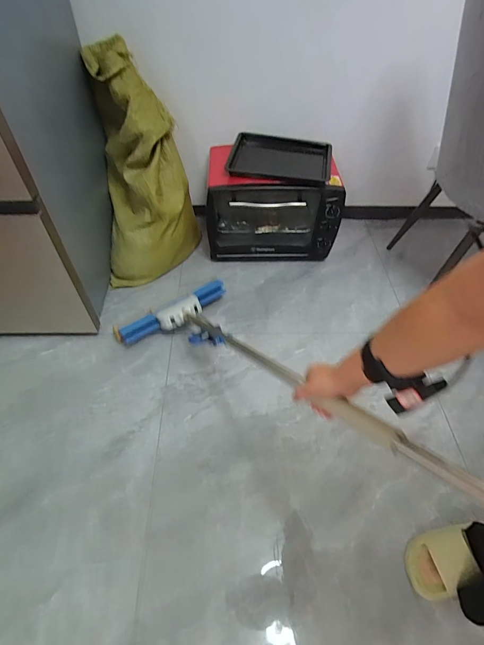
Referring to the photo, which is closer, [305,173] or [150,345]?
[150,345]

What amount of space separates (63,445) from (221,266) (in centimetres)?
77.9

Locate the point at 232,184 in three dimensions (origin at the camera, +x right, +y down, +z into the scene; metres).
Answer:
(-0.030, -0.428, 1.069)

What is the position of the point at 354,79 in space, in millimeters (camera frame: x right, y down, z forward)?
(314, -677, 960)

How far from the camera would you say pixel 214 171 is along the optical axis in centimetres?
129.3

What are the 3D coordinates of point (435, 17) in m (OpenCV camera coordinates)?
(0.496, -0.782, 0.885)

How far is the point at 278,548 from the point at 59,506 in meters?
0.51

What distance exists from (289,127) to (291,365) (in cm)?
76.9

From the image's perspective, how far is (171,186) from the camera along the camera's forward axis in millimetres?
1119

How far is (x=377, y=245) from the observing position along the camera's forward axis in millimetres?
1409

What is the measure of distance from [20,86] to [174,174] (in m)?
0.44

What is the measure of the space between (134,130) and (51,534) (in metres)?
1.03

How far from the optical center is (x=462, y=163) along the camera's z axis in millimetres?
809

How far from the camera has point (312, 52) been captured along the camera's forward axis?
31.18 inches

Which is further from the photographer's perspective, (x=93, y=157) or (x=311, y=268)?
(x=311, y=268)

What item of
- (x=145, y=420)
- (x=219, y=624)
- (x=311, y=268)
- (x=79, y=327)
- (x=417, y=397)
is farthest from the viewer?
(x=311, y=268)

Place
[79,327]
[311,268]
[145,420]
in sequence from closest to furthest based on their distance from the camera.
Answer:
[145,420] < [79,327] < [311,268]

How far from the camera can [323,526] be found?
788 mm

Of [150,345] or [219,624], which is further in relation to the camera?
[150,345]

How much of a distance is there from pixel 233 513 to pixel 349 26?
1.13 meters

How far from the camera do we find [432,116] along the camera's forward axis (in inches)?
46.99

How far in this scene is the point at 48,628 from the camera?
0.67 metres

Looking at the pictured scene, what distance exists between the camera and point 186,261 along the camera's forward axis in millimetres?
1273
